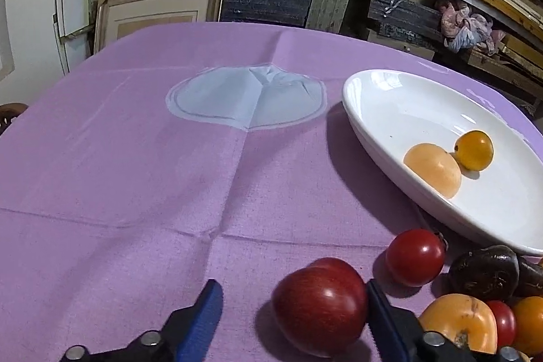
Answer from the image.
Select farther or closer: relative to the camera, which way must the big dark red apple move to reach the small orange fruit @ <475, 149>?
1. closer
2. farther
2. farther
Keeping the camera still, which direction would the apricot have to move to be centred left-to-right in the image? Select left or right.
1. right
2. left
2. left
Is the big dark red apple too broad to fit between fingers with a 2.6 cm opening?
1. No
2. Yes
2. Yes
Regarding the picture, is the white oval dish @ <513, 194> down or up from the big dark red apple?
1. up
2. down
1. up
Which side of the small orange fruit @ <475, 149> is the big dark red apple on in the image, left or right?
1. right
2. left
2. left
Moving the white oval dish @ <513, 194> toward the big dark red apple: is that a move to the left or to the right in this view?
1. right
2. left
2. left
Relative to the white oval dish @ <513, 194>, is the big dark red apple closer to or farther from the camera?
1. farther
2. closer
2. closer
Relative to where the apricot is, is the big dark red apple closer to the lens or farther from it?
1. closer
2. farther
1. closer
